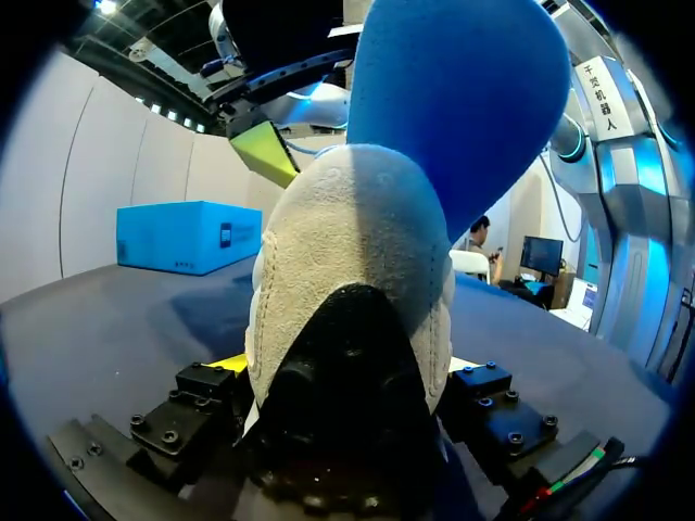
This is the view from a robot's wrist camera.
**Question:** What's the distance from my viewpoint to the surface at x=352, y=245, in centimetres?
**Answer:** 7.4 centimetres

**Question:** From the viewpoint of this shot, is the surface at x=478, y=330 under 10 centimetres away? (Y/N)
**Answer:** N

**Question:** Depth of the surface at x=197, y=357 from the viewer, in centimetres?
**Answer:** 14.3 centimetres

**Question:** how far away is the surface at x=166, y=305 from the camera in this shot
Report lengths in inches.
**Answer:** 8.8 inches

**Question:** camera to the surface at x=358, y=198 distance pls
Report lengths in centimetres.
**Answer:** 7.6 centimetres

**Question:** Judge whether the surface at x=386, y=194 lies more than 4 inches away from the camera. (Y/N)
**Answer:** N

